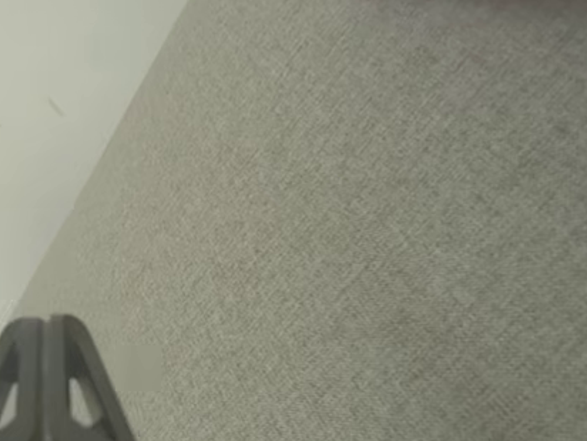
<question>So how far away from us is the surface at (291, 323) in this picture in inches? Answer in JSON.</question>
<answer>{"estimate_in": 9}</answer>
<question>In three-dimensional space, how far apart are the surface at (372, 393) and the surface at (572, 123) in inches? Answer in JSON.</question>
<answer>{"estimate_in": 3}</answer>
<question>what is distance of the surface at (572, 123) to the camera
Give it in inches. Answer in JSON.</question>
<answer>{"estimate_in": 8}</answer>
<question>What distance is the surface at (554, 420) from the camera at in inches? Answer in JSON.</question>
<answer>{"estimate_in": 7}</answer>
